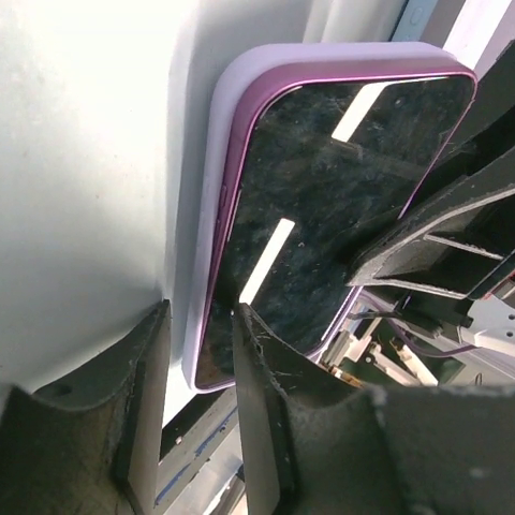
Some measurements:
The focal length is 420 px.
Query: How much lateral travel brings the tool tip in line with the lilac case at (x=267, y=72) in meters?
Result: Right 0.018 meters
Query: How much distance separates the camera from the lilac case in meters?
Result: Roughly 0.105 meters
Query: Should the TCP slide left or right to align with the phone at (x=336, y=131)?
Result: Right
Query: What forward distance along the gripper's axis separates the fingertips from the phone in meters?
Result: Roughly 0.022 meters
